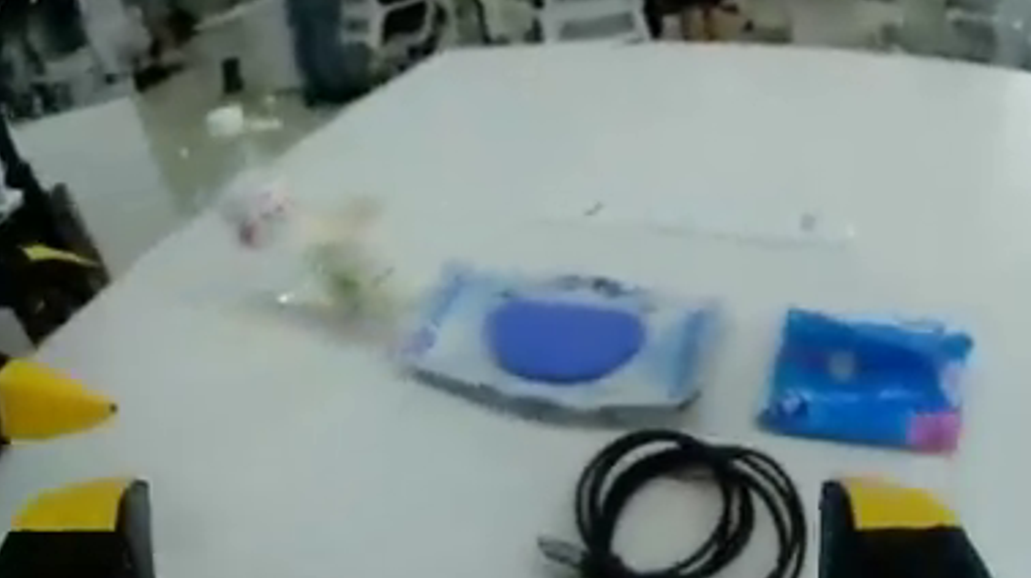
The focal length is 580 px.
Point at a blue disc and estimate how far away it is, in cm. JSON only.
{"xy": [552, 342], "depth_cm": 37.6}
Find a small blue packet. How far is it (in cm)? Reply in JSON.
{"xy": [860, 383], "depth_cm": 27.8}
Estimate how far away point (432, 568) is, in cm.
26.1
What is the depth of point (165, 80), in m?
4.94
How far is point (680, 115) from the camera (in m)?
0.68
